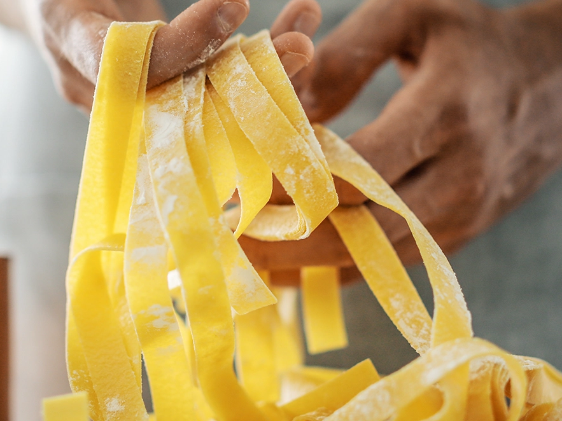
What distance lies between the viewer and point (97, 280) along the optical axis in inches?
14.3

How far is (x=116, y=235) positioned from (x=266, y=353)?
4.0 inches

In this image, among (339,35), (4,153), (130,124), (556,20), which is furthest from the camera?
(4,153)

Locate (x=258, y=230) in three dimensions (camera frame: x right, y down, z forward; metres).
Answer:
(-0.01, 0.01, 0.39)

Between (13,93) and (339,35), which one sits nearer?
(339,35)

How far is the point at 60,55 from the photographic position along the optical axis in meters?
0.44

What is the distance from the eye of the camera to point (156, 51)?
347mm

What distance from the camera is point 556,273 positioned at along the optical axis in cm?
63

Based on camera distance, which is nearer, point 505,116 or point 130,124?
point 130,124

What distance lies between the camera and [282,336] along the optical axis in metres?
0.45

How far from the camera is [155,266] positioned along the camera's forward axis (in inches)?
13.1

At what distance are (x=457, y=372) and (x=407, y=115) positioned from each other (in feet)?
0.55

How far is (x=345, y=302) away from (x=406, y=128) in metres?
0.17

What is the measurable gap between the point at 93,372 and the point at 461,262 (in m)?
0.32

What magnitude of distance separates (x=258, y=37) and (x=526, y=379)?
155 millimetres

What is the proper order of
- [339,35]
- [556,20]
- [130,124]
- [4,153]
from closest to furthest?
[130,124]
[339,35]
[556,20]
[4,153]

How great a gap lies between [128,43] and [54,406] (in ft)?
0.41

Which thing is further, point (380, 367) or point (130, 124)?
point (380, 367)

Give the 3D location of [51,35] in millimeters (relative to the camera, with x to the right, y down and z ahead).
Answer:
(-98, -75, 418)

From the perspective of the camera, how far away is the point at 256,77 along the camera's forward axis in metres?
0.36

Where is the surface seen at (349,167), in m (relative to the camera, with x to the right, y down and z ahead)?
(0.03, -0.02, 0.38)

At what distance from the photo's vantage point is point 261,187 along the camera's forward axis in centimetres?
37

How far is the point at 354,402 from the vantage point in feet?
1.04
